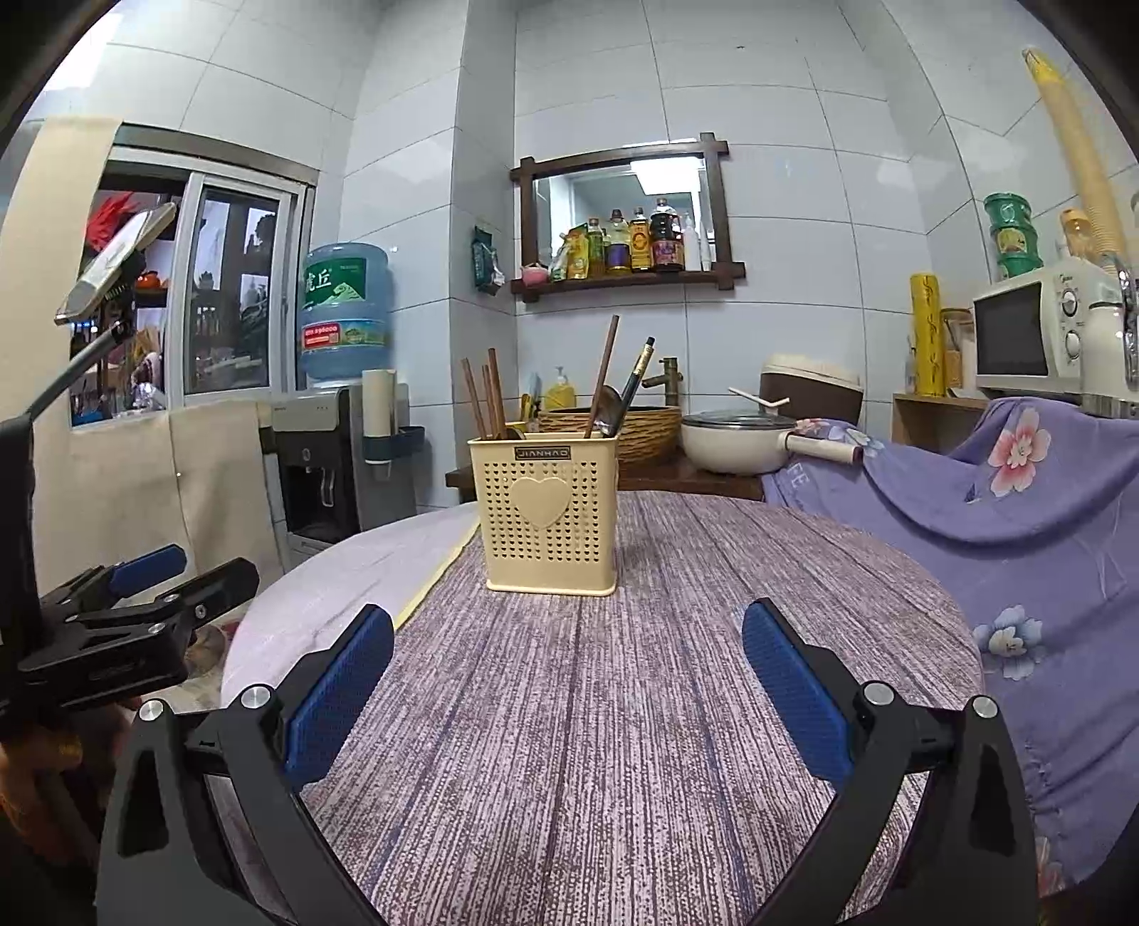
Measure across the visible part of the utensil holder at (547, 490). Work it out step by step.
Physical size ≈ 13.3 cm
Opposite edges: (479, 512), (616, 515)
Size in pixels = √((616 - 479)² + (515 - 512)²) = 137 px
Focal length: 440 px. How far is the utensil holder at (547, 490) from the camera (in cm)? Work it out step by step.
Depth = focal length × physical size / size in pixels = 440 × 13.3 / 137 = 42.7 cm
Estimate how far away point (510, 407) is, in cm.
146.7
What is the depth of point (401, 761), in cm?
20.4
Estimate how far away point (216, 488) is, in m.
0.896
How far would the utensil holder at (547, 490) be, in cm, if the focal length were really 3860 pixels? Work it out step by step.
Depth = focal length × physical size / size in pixels = 3860 × 13.3 / 137 = 374.7 cm
